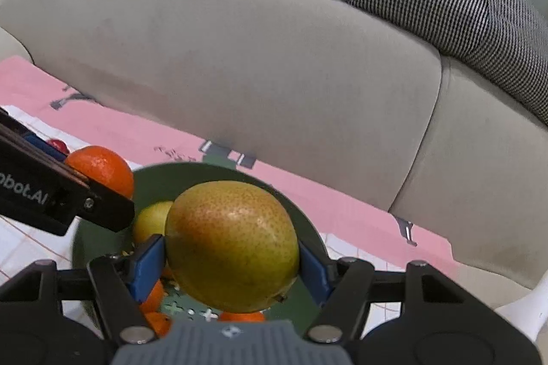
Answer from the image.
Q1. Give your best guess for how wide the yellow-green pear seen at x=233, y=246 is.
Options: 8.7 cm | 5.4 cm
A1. 5.4 cm

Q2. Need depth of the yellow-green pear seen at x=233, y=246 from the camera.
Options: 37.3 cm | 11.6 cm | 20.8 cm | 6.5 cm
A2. 11.6 cm

